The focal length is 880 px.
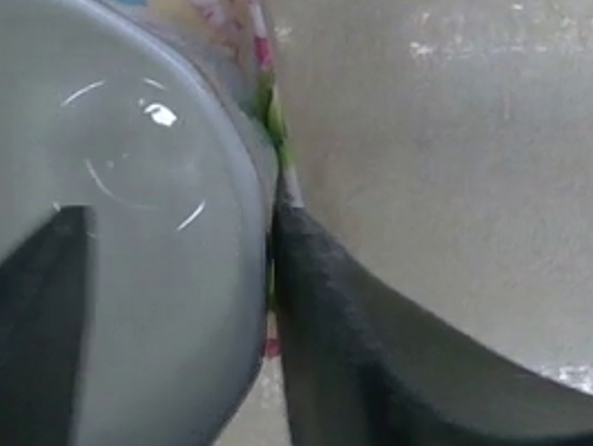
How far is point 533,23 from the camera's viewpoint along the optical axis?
0.223 meters

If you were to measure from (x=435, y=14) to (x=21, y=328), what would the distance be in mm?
161

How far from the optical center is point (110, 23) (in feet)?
0.375

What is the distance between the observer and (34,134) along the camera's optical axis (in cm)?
15.0

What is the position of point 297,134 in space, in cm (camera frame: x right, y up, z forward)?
(0.0, 2.3, 23.0)

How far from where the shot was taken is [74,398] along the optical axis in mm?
119

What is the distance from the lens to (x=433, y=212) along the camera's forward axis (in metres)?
0.233

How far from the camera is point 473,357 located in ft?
0.289

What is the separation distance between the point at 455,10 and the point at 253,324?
0.122m

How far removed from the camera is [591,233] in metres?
0.232

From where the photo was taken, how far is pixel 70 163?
0.155 metres

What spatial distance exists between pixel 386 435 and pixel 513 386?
21mm

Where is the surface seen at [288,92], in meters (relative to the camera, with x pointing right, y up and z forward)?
(-0.002, 0.034, 0.228)

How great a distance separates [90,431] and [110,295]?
2.7 cm

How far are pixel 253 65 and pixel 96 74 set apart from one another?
77 millimetres

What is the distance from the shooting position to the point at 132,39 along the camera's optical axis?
0.379ft

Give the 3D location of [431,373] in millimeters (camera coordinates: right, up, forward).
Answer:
(12, -13, 82)
